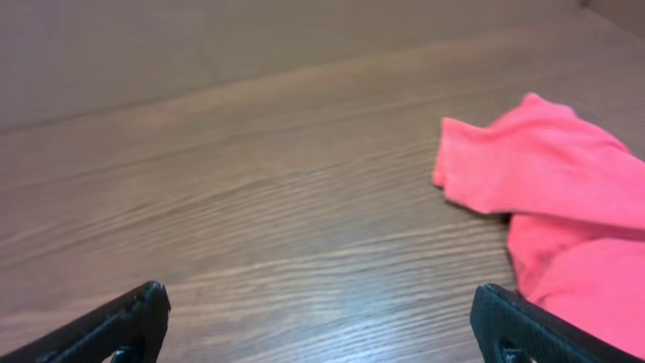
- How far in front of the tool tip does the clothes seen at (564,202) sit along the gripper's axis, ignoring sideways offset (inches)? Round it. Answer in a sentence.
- The gripper's remaining advance to be level with the clothes seen at (564,202) is 7 inches.
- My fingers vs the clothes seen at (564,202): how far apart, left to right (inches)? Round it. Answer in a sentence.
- The TCP must translate sideways to align with the clothes seen at (564,202), by 9 inches right.
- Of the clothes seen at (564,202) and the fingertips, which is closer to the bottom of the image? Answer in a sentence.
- The fingertips are closer to the bottom edge than the clothes seen at (564,202).
